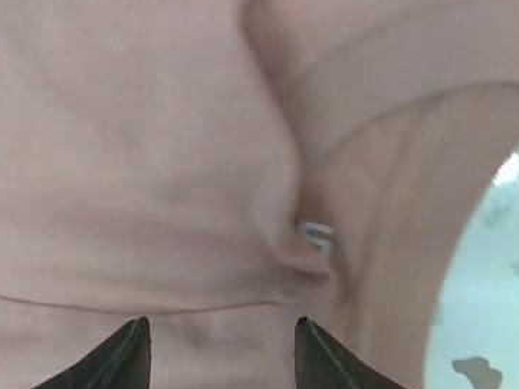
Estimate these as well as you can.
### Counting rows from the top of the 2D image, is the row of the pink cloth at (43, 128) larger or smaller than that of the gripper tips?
smaller

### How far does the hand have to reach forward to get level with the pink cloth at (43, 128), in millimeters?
69 millimeters

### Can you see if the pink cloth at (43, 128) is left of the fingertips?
yep

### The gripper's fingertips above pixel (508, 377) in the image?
yep

